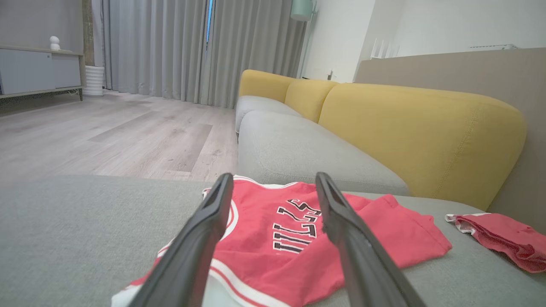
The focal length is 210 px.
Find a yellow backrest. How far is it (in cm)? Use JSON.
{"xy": [444, 135], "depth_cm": 67.7}
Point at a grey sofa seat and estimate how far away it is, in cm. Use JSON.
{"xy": [291, 149], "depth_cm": 74.2}
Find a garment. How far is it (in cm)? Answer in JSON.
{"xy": [275, 265], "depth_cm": 21.0}
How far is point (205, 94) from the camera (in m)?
3.362
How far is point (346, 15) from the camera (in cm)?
202.0
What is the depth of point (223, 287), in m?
0.172
